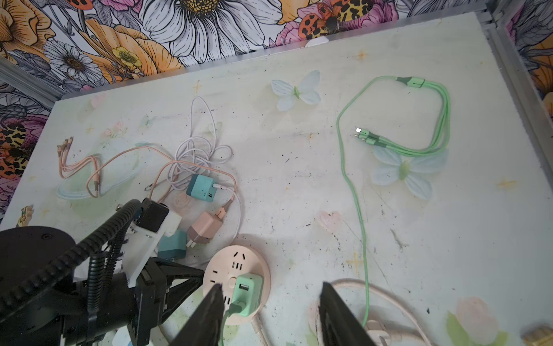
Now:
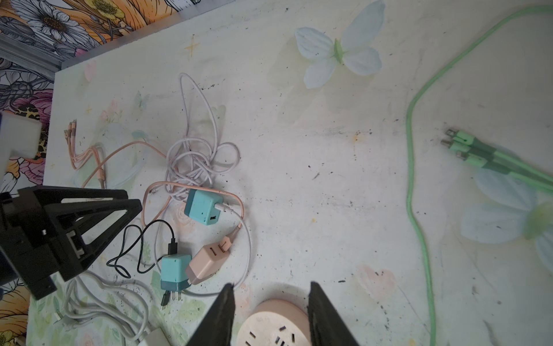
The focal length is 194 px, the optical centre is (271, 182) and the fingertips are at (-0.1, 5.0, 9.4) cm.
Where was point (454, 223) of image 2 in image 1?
[367, 177]
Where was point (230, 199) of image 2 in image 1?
[224, 183]
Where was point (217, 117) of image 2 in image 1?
[215, 129]
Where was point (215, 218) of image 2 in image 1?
[211, 196]
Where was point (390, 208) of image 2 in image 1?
[333, 173]
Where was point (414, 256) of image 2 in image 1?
[349, 199]
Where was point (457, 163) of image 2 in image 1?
[364, 145]
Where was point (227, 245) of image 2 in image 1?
[222, 214]
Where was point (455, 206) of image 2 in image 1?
[366, 167]
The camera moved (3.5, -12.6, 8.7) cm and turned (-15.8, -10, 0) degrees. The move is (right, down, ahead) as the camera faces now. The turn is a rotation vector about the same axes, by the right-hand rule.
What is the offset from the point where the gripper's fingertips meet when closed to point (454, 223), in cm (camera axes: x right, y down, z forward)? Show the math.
Same point in image 1: (367, 177)
Lens distortion: small
Corrected for the turn = (367, 177) rotated by (15.8, 10, 0) degrees = (420, 118)
Disparity in y = 118 - 223 = -105 px
Pixels from centre = 118 - 182 = -64 px
Depth = (focal length * move down - pixels from centre * move ahead) / disparity = (194 * (-12.6) - (-64) * 8.7) / (-105) = (-2444.4 - (-556.8)) / (-105) = -1887.6 / (-105) = 18.0 cm
Right of the camera ≈ 17.2 cm
Down from the camera ≈ 3.5 cm
Offset = (right, down, depth) - fingertips = (17.2, 3.5, 18.0) - (-0.1, 5.0, 9.4) = (17.3, -1.5, 8.6) cm
Between the fingers? no
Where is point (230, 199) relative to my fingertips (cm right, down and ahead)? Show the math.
Same point in image 1: (224, 183)
Lens distortion: small
Corrected for the turn = (224, 183) rotated by (15.8, 10, 0) degrees = (258, 129)
Disparity in y = 129 - 199 = -70 px
Pixels from centre = 129 - 182 = -53 px
Depth = (focal length * move down - pixels from centre * move ahead) / disparity = (194 * (-12.6) - (-53) * 8.7) / (-70) = (-2444.4 - (-461.1)) / (-70) = -1983.3 / (-70) = 28.3 cm
Right of the camera ≈ -6.0 cm
Down from the camera ≈ 2.3 cm
Offset = (right, down, depth) - fingertips = (-6.0, 2.3, 28.3) - (-0.1, 5.0, 9.4) = (-5.9, -2.7, 18.9) cm
Between the fingers? no
